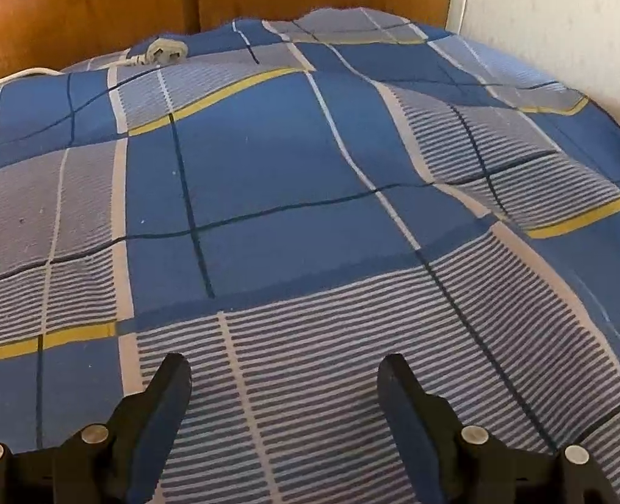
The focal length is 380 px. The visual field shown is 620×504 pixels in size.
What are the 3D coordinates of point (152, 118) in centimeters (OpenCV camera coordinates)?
(-10.6, -9.2, 22.8)

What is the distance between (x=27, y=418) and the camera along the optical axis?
0.323ft

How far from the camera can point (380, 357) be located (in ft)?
0.426

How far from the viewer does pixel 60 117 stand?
23.1 cm

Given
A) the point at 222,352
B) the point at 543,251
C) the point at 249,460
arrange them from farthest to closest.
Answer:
1. the point at 543,251
2. the point at 222,352
3. the point at 249,460

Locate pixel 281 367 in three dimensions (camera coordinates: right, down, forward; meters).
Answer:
(-0.010, 0.040, 0.125)

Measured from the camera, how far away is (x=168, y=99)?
8.98 inches

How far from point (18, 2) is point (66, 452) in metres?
0.464

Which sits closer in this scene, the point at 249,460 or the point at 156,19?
the point at 249,460

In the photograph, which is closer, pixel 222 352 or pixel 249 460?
pixel 249 460

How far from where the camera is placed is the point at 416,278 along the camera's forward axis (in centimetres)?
15.6

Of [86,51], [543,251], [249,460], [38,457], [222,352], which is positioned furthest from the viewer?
[86,51]

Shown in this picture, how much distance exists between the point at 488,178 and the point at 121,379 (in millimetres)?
213

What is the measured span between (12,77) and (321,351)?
1.337 feet

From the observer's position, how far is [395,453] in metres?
0.106

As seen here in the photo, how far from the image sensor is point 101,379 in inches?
4.51

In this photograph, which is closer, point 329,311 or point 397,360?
point 397,360

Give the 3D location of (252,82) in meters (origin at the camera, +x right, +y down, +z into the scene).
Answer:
(-0.035, -0.108, 0.220)

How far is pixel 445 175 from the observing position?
0.683 feet

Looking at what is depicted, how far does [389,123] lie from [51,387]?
217mm

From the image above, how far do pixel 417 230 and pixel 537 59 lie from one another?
381 mm

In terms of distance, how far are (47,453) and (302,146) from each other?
195mm

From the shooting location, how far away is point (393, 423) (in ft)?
0.315
